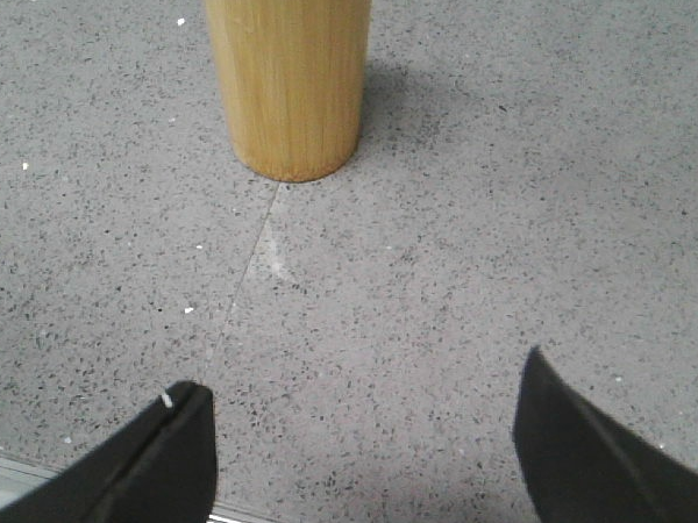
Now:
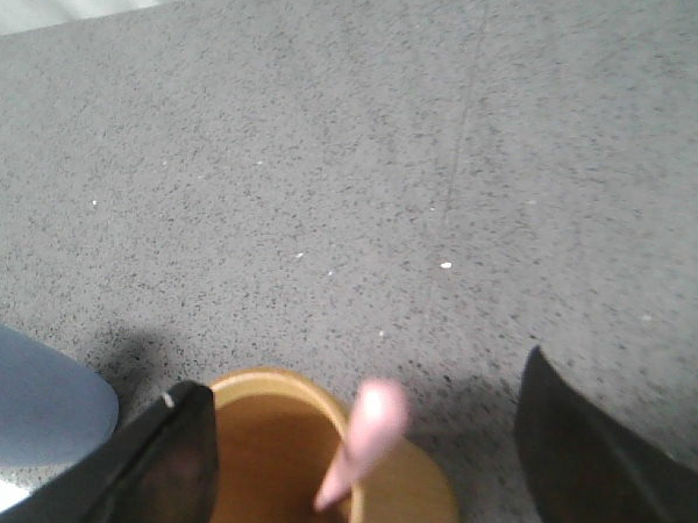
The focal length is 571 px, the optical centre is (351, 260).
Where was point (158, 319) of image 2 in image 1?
out of view
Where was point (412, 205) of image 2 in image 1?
out of view
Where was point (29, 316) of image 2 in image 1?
out of view
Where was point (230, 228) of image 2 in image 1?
out of view
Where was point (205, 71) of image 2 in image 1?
out of view
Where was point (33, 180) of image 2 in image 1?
out of view
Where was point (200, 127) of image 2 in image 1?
out of view
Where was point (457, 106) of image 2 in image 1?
out of view
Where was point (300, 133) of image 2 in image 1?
out of view
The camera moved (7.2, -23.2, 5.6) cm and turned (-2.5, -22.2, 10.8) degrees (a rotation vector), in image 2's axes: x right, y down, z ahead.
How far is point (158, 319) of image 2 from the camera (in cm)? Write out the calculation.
Match in image 1: out of view, so can't triangulate
Depth by eye ≈ 40.8 cm
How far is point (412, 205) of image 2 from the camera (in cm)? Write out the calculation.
Match in image 1: out of view, so can't triangulate
Depth by eye ≈ 36.7 cm
